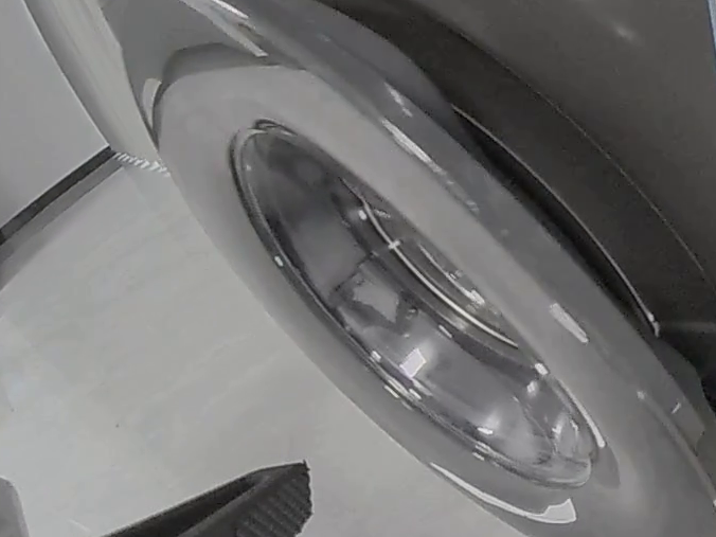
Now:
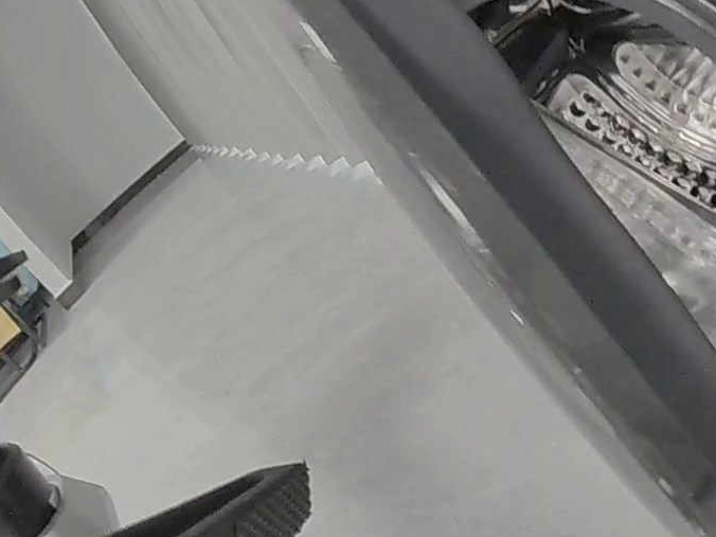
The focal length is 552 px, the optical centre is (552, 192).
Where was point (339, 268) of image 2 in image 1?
[240, 303]
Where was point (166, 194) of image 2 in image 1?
[85, 201]
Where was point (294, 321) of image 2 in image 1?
[191, 354]
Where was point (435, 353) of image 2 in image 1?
[321, 403]
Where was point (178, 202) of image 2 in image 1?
[95, 212]
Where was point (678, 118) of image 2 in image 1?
hidden
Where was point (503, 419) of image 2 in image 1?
[379, 480]
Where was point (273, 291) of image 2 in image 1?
[174, 320]
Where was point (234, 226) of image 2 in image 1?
[145, 244]
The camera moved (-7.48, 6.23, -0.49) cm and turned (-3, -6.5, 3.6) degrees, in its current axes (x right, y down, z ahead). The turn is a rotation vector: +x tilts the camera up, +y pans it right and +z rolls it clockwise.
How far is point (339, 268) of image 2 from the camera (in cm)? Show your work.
Match in image 1: (240, 303)
Lens distortion: too large to triangulate
Estimated depth ≈ 141.8 cm
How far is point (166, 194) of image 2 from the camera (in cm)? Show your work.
Match in image 1: (85, 201)
Lens distortion: too large to triangulate
Estimated depth ≈ 294.8 cm
